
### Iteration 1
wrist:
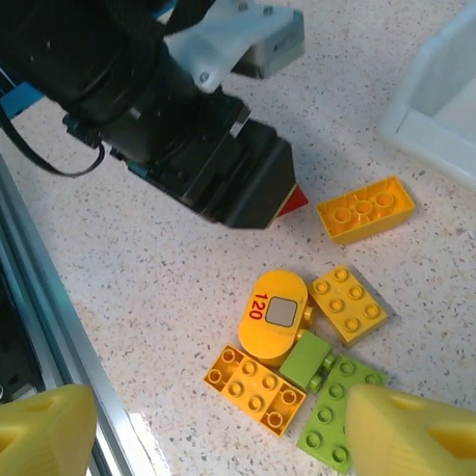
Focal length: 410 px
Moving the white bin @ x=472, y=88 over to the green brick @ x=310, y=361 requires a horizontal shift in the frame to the left.
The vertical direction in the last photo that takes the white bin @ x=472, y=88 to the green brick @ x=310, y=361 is down.

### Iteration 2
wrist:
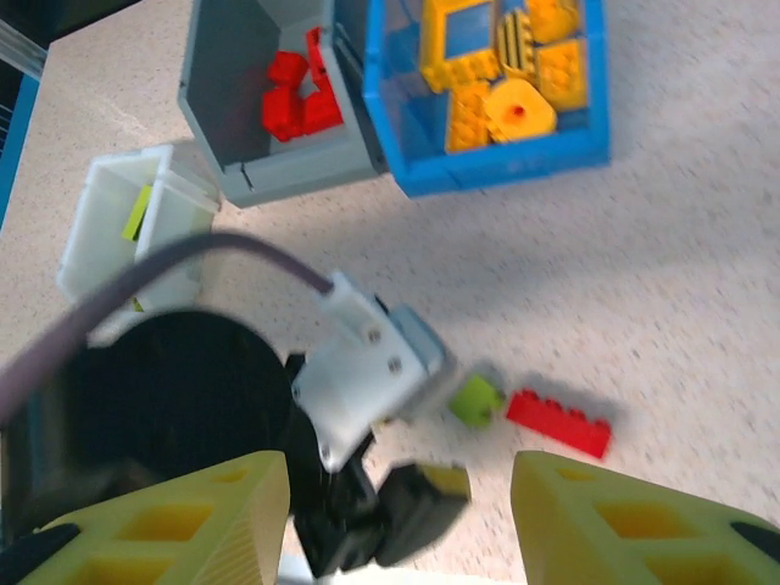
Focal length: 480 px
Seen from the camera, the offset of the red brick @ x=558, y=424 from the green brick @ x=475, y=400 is 4.7cm to the right, 1.0cm down and 2.5cm back.
